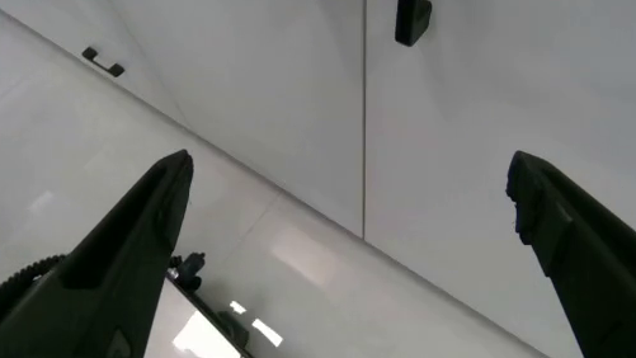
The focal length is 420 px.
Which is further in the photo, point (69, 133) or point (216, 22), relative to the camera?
point (69, 133)

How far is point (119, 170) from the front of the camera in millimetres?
901

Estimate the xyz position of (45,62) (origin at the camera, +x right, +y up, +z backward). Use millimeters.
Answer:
(-714, 304, -1079)

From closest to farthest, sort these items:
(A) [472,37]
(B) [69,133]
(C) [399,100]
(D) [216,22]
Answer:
(A) [472,37] < (C) [399,100] < (D) [216,22] < (B) [69,133]

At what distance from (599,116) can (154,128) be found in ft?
2.948

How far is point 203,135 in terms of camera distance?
820 mm

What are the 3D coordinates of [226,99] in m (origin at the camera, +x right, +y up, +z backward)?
(-0.127, 0.109, -0.572)

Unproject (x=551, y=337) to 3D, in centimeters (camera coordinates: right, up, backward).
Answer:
(28.6, -19.4, -50.1)

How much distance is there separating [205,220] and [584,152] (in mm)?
708

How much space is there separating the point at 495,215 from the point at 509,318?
0.265 metres

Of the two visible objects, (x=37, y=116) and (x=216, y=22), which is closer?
(x=216, y=22)

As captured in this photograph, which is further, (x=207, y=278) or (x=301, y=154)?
(x=207, y=278)

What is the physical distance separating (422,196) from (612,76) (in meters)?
0.242

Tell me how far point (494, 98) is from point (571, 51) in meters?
0.059

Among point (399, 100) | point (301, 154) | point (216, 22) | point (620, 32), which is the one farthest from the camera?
point (301, 154)

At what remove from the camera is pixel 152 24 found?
525mm

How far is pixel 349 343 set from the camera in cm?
69.5

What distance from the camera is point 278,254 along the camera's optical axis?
0.774 metres

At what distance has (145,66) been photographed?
691mm

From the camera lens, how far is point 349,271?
0.746 metres

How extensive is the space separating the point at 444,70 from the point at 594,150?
0.314 ft

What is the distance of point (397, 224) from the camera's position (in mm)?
521

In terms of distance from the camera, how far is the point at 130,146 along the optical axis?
925 mm
